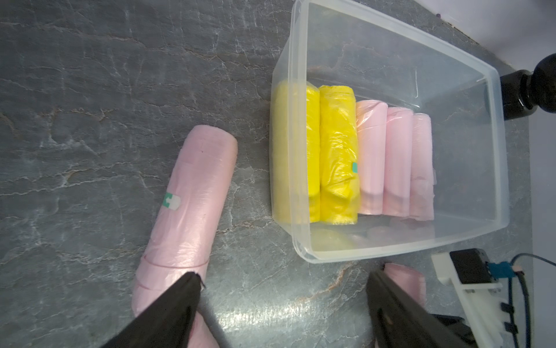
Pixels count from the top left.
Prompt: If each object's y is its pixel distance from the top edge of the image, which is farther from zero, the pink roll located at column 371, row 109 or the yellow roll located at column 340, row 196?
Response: the yellow roll

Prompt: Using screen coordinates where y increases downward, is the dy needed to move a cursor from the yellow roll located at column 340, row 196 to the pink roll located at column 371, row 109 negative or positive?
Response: negative

